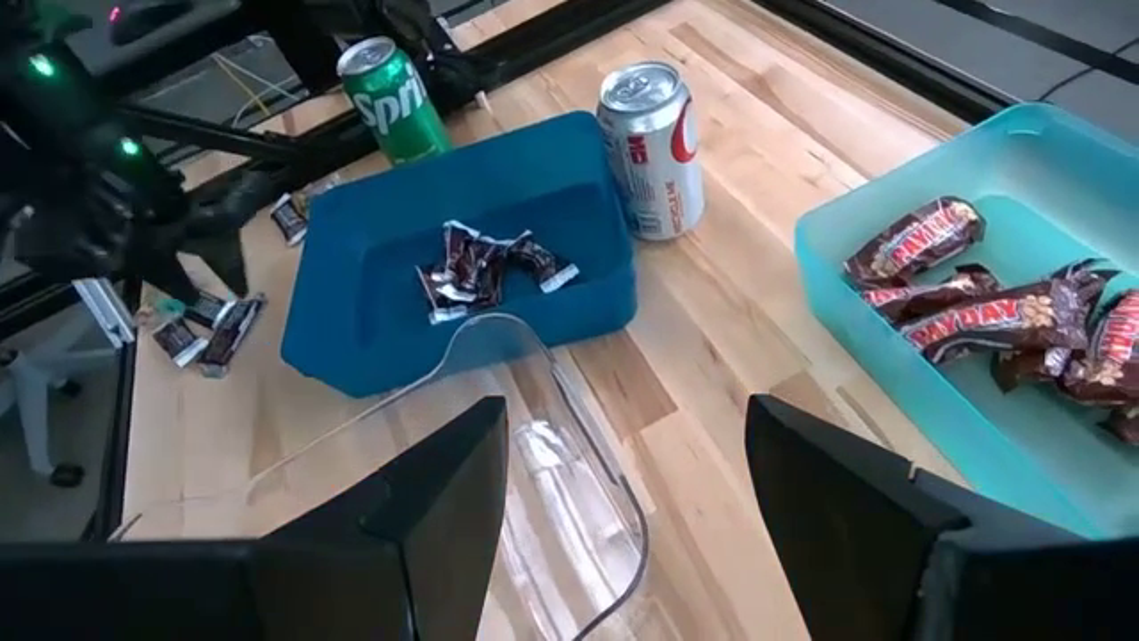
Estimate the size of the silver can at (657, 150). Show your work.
True span: about 12.6 cm
Opposite edges: (631, 64), (682, 232)
Apparent span = sqrt((682 - 631)^2 + (232 - 64)^2) = 176 px
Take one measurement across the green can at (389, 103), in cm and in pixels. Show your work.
True span: about 6.1 cm
Opposite edges: (363, 116), (424, 86)
Apparent span = sqrt((424 - 363)^2 + (116 - 86)^2) = 68 px
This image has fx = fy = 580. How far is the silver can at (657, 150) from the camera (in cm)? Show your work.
Depth = focal length * true span / apparent span = 580 * 12.6 / 176 = 41.5 cm
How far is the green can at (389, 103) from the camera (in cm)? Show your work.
Depth = focal length * true span / apparent span = 580 * 6.1 / 68 = 52.0 cm
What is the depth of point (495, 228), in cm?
51.4
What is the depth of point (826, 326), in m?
0.378
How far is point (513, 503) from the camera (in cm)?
36.5
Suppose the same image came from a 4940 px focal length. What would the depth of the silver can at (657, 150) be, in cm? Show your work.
Depth = focal length * true span / apparent span = 4940 * 12.6 / 176 = 353.7 cm
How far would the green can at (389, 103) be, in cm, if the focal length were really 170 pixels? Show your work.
Depth = focal length * true span / apparent span = 170 * 6.1 / 68 = 15.2 cm
